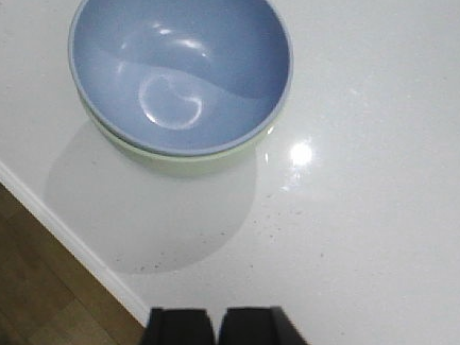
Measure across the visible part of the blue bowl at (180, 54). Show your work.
Real size: about 13.6 cm
Edges: (70, 60), (290, 60)
Size in pixels = 290 - 70 = 220 px
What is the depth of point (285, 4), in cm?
44.3
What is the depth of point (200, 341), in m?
0.10
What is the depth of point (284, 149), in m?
0.38
